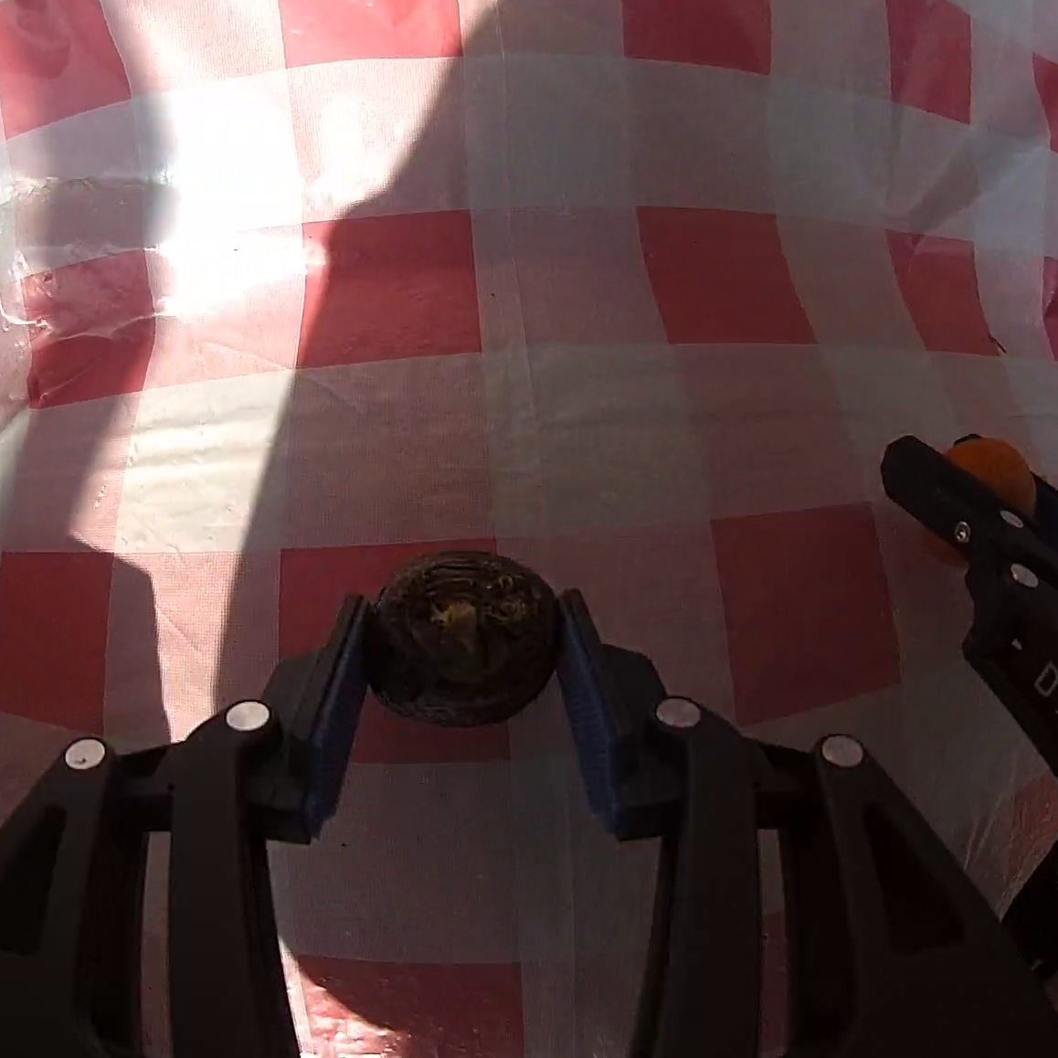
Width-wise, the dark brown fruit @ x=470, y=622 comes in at 0.03 metres.
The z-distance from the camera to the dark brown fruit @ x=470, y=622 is 0.10 metres.
